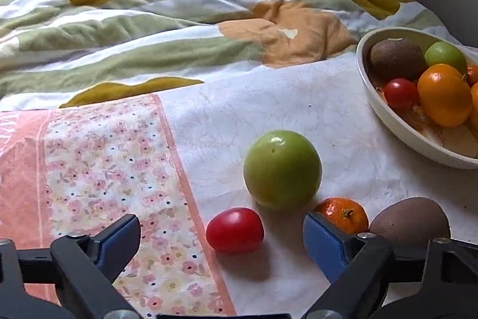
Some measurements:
In reality, the larger of the green apple at (283, 170) and the small red tomato at (234, 230) is the green apple.
Sliding the green apple at (283, 170) over to the small red tomato at (234, 230) would move it in the image in this vertical direction: down.
